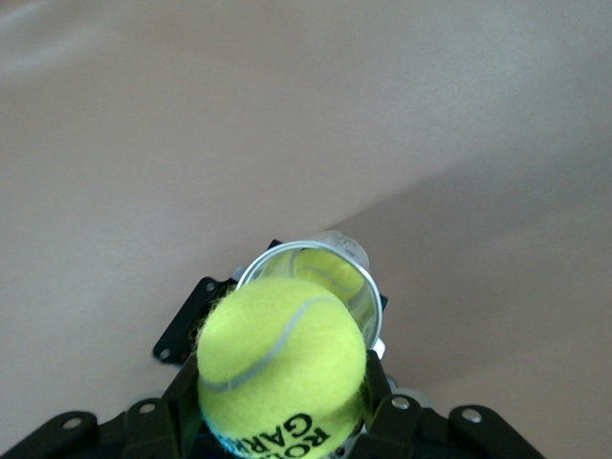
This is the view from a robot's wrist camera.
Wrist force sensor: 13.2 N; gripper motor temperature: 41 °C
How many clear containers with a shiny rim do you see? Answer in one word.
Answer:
One
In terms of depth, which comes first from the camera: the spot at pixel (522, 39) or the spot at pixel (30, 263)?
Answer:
The spot at pixel (522, 39)
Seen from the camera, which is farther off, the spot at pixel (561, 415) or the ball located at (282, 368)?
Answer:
The spot at pixel (561, 415)
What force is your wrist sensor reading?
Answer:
13.2 N
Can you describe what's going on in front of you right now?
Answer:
My gripper is at the bottom of the view with a yellow-green tennis ball at it, showing dark lettering on its lower side. Just behind the ball is a clear container with a silvery rim and more yellow-green visible inside. The rest of the view is a plain, smooth beige-grey surface with a soft shadow to the right.
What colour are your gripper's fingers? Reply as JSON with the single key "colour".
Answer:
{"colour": "black"}
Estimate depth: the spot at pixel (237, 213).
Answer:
390 millimeters
